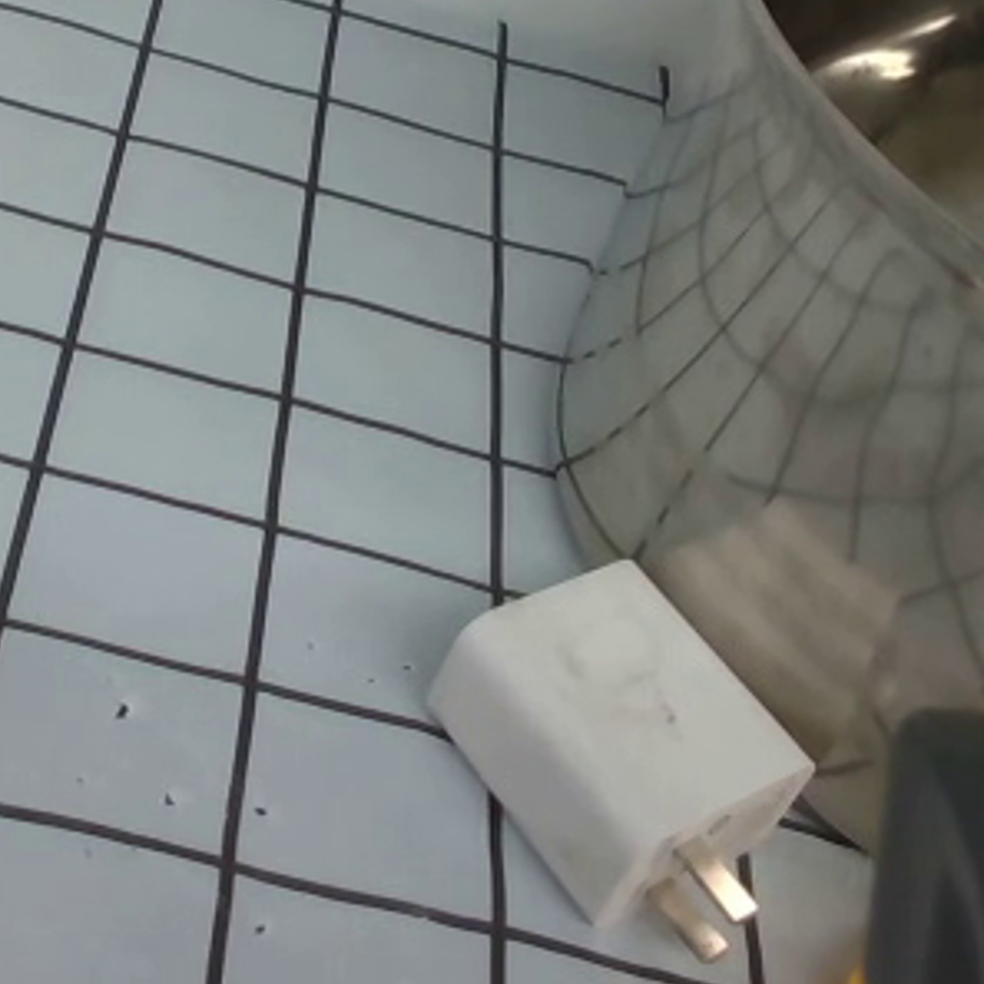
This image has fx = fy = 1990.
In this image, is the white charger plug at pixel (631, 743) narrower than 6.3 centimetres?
Yep.
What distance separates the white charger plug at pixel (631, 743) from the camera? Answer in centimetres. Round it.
35 centimetres.
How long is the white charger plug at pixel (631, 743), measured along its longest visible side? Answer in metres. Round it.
0.07 metres.
